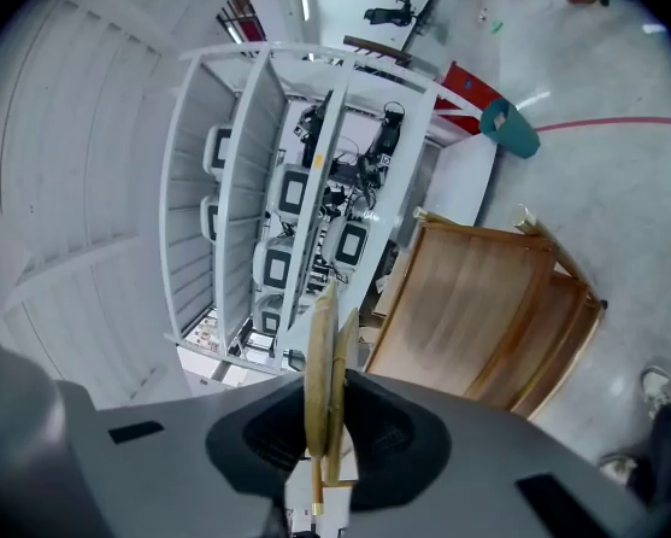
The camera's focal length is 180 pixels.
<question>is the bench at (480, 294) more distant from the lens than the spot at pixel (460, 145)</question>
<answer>no</answer>
